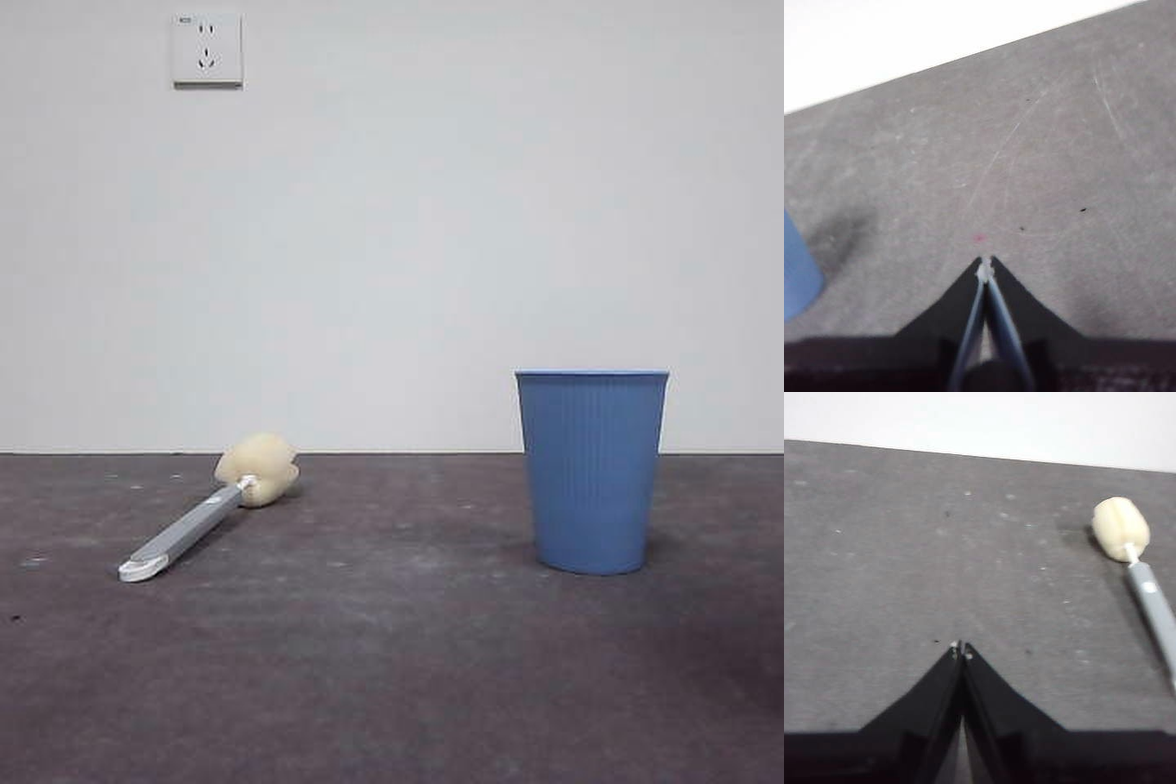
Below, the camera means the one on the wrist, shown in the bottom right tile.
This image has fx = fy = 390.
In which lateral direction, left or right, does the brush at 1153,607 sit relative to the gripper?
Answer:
right
